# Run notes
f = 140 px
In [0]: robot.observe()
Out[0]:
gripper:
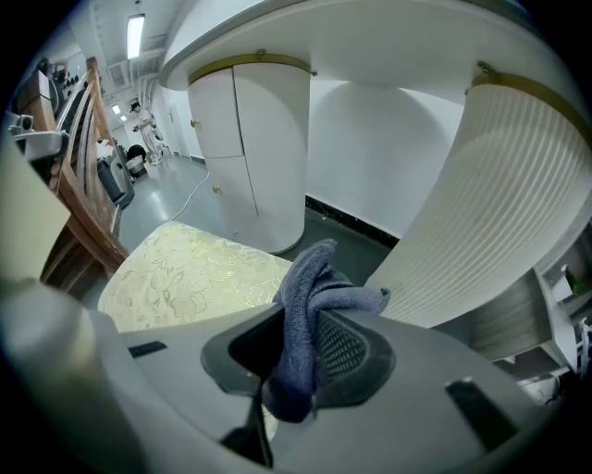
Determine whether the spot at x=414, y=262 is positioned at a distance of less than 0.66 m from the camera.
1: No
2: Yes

2: Yes

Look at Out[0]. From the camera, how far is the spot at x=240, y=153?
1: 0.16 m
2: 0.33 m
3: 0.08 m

2: 0.33 m

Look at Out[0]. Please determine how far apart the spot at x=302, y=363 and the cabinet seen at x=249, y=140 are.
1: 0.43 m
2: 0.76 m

1: 0.43 m

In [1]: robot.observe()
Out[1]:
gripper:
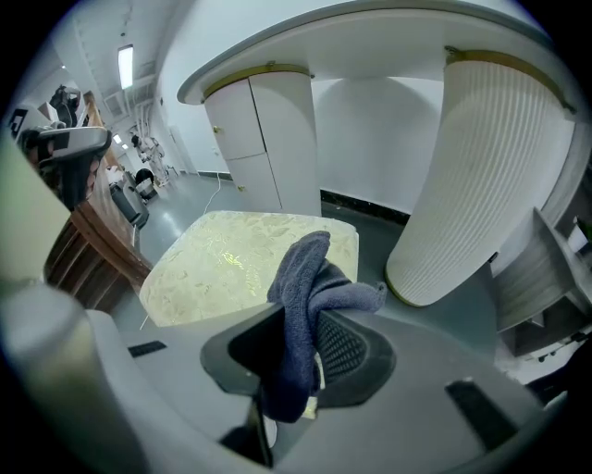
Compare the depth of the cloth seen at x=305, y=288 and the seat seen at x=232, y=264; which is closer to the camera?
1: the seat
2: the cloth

2: the cloth

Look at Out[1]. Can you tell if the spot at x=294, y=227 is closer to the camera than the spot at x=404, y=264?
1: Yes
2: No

1: Yes

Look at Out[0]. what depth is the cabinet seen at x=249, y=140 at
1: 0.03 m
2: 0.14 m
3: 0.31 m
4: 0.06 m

3: 0.31 m

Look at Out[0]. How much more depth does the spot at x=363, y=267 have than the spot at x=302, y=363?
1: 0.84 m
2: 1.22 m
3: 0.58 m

3: 0.58 m

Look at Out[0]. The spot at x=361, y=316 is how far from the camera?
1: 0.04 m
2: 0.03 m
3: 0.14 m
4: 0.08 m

4: 0.08 m

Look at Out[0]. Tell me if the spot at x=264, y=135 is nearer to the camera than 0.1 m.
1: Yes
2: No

2: No

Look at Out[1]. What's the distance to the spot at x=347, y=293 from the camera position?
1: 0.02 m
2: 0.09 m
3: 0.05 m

2: 0.09 m

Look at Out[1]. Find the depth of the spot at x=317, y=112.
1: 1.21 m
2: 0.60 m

2: 0.60 m

